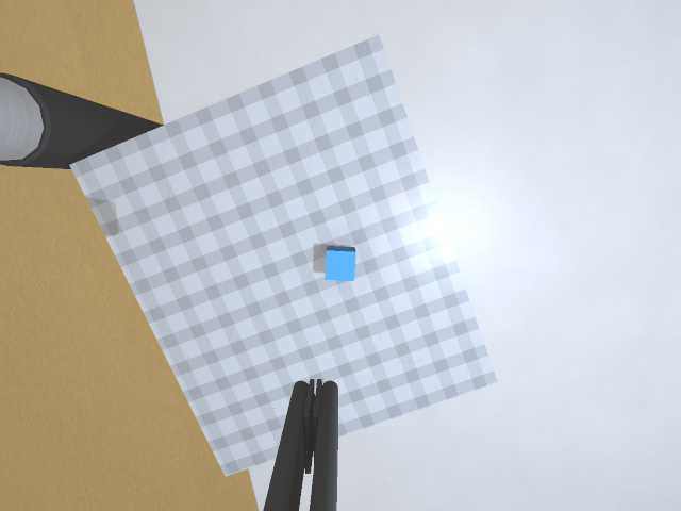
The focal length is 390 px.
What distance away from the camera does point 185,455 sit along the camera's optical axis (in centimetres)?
125.9

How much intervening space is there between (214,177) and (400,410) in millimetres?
343

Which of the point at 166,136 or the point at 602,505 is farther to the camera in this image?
the point at 602,505

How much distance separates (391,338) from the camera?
1.467 ft

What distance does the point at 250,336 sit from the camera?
1.471 ft

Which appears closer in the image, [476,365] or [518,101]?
[518,101]

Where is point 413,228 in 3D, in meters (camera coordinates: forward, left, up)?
(0.424, -0.080, 0.030)

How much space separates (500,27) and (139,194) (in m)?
0.41

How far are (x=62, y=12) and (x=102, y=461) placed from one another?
1.34m

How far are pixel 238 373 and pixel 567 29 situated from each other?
50.8 cm

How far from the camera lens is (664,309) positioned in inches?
17.29

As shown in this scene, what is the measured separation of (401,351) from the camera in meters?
0.45

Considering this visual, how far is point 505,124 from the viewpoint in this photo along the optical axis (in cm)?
40.4

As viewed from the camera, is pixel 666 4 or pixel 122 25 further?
pixel 122 25

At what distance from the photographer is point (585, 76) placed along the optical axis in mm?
395

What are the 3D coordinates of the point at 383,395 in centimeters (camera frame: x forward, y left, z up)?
(46.0, -5.1, -16.6)

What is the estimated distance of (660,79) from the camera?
0.40 metres

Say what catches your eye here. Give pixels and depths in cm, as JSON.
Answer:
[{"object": "cube", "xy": [339, 263], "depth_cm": 40.0}]
